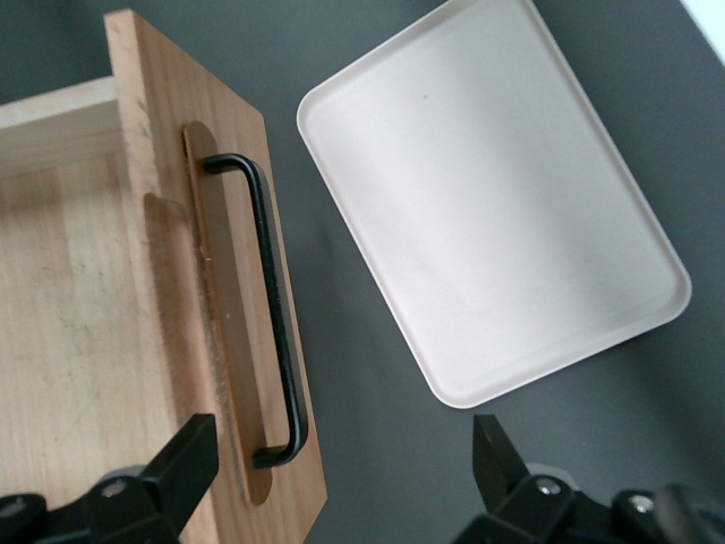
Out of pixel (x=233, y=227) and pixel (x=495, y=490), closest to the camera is pixel (x=495, y=490).
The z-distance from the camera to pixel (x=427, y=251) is 47.3 cm.
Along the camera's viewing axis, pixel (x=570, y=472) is 44.9 cm out.
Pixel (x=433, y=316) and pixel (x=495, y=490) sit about 36.8 cm from each other.
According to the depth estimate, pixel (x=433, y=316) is 47.4 cm from the camera.
